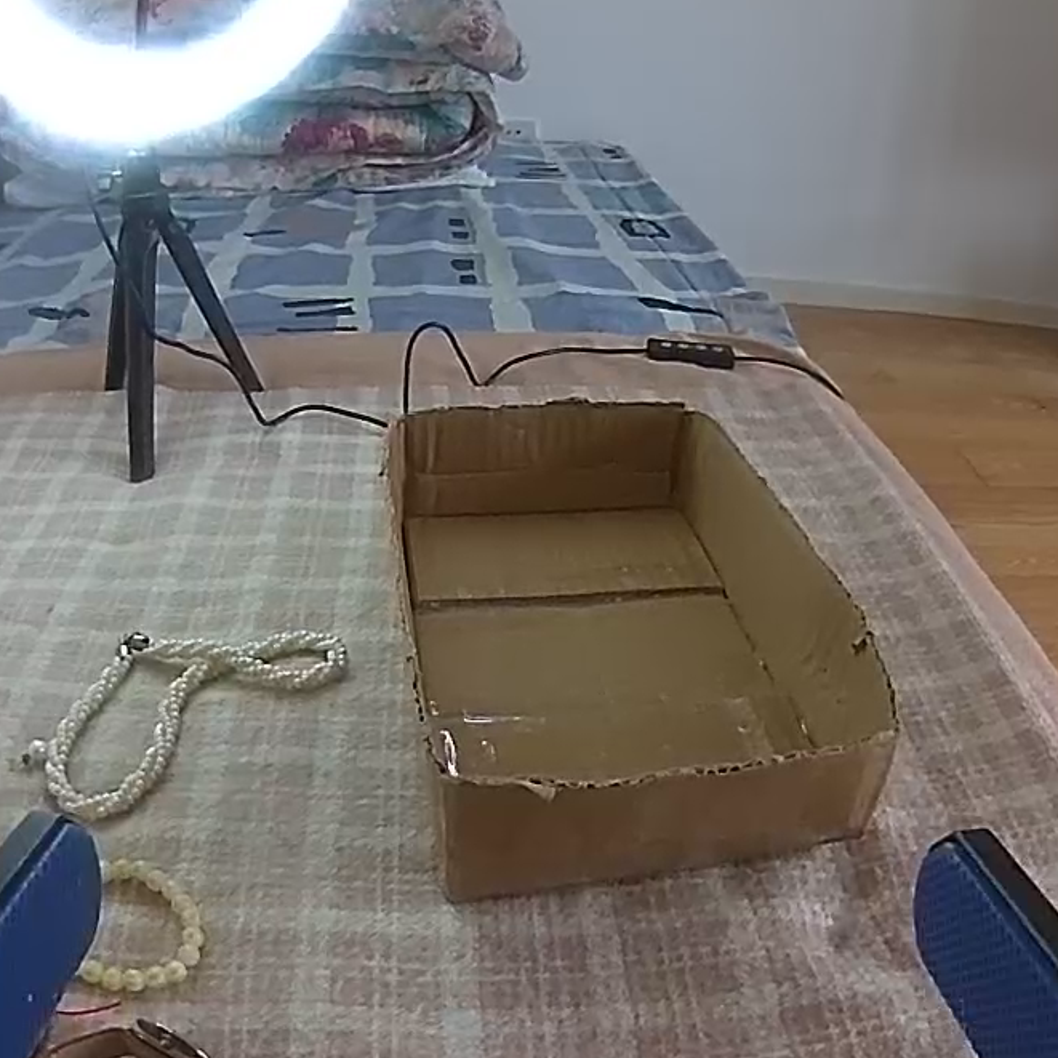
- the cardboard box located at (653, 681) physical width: 7.5 inches
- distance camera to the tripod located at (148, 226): 22.6 inches
